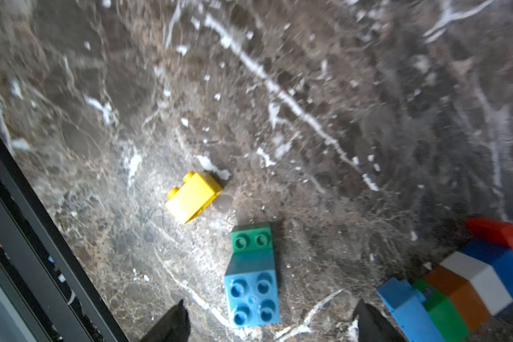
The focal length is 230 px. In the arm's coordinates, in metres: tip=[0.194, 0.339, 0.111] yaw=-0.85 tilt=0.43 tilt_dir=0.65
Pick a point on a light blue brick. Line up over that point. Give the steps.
Light blue brick: at (253, 299)
Going straight down, the gripper lands at: (268, 263)
Gap right in the picture ≈ -0.009 m
Gap up in the picture ≈ -0.020 m
Picture right, in the arm's axes = (cos(yaw), sin(yaw)) = (cos(-0.85), sin(-0.85)) = (0.660, -0.751)
Picture up, in the arm's axes = (-sin(yaw), cos(yaw)) = (0.751, 0.660)
Move = gap right × picture right + gap up × picture up = -0.009 × (0.660, -0.751) + (-0.020) × (0.751, 0.660) = (-0.021, -0.006) m
Target = tip + move = (0.194, 0.339) + (-0.021, -0.006) = (0.173, 0.333) m
Length of the move = √((-0.021)² + (-0.006)²) = 0.022 m
Lined up to begin with (within 0.02 m)? 0.022 ≥ 0.02, so no
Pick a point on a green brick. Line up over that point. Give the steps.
Green brick: at (252, 242)
Going straight down, the gripper lands at: (268, 263)
Gap right in the picture ≈ -0.012 m
Gap up in the picture ≈ 0.004 m
Picture right, in the arm's axes = (cos(yaw), sin(yaw)) = (cos(-0.85), sin(-0.85)) = (0.660, -0.751)
Picture up, in the arm's axes = (-sin(yaw), cos(yaw)) = (0.751, 0.660)
Move = gap right × picture right + gap up × picture up = -0.012 × (0.660, -0.751) + 0.004 × (0.751, 0.660) = (-0.005, 0.012) m
Target = tip + move = (0.194, 0.339) + (-0.005, 0.012) = (0.189, 0.351) m
Length of the move = √((-0.005)² + 0.012²) = 0.013 m
Lined up to begin with (within 0.02 m)? 0.013 < 0.02, so yes
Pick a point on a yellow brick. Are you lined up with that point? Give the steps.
Yellow brick: at (192, 196)
Going straight down, the gripper lands at: (268, 263)
Gap right in the picture ≈ -0.054 m
Gap up in the picture ≈ 0.037 m
Picture right, in the arm's axes = (cos(yaw), sin(yaw)) = (cos(-0.85), sin(-0.85)) = (0.660, -0.751)
Picture up, in the arm's axes = (-sin(yaw), cos(yaw)) = (0.751, 0.660)
Move = gap right × picture right + gap up × picture up = -0.054 × (0.660, -0.751) + 0.037 × (0.751, 0.660) = (-0.008, 0.065) m
Target = tip + move = (0.194, 0.339) + (-0.008, 0.065) = (0.186, 0.404) m
Length of the move = √((-0.008)² + 0.065²) = 0.065 m
Lined up (within 0.02 m)? 0.065 ≥ 0.02, so no
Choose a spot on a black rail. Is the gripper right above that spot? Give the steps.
Black rail: at (25, 218)
Going straight down, the gripper lands at: (268, 263)
Gap right in the picture ≈ -0.204 m
Gap up in the picture ≈ 0.017 m
Picture right, in the arm's axes = (cos(yaw), sin(yaw)) = (cos(-0.85), sin(-0.85)) = (0.660, -0.751)
Picture up, in the arm's axes = (-sin(yaw), cos(yaw)) = (0.751, 0.660)
Move = gap right × picture right + gap up × picture up = -0.204 × (0.660, -0.751) + 0.017 × (0.751, 0.660) = (-0.122, 0.164) m
Target = tip + move = (0.194, 0.339) + (-0.122, 0.164) = (0.072, 0.503) m
Length of the move = √((-0.122)² + 0.164²) = 0.204 m
Lined up (within 0.02 m)? 0.204 ≥ 0.02, so no
